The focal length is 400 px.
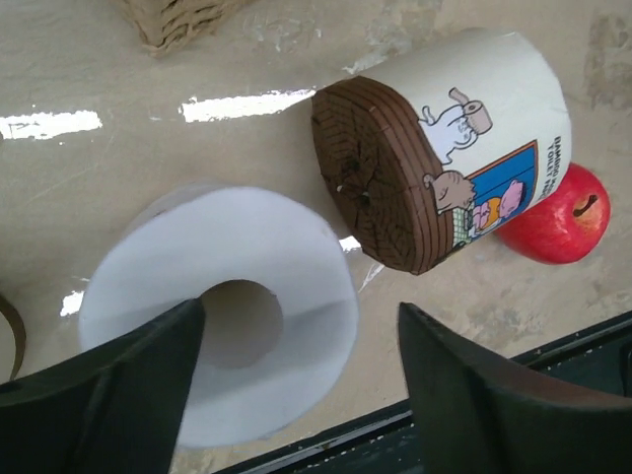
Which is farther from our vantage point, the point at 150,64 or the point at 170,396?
the point at 150,64

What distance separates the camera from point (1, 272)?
0.735 ft

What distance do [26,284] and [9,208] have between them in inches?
1.75

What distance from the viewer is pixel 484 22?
0.993 ft

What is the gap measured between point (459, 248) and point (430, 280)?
11.3 cm

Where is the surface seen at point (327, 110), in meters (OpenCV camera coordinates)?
(0.006, -0.071, 0.223)

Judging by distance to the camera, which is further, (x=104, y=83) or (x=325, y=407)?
(x=325, y=407)

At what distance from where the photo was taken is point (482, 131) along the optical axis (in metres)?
0.191

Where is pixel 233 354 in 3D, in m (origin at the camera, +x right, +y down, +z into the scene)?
(-0.034, 0.049, 0.162)

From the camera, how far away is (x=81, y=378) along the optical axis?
7.5cm

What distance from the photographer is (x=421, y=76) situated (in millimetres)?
195

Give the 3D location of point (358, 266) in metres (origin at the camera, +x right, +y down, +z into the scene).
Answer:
(0.032, 0.022, 0.300)

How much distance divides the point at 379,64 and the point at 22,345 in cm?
26.2

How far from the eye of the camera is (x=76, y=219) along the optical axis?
9.15 inches

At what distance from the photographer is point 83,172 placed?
23.0 centimetres

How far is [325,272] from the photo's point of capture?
165 mm

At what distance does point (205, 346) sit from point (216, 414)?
27mm

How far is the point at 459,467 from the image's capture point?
0.270ft

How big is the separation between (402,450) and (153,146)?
0.312 metres

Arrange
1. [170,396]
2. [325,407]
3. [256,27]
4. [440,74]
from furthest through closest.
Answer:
[325,407], [256,27], [440,74], [170,396]

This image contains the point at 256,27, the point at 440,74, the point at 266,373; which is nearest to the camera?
the point at 266,373

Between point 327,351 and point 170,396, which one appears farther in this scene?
point 327,351

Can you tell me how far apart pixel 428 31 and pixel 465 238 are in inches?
6.65
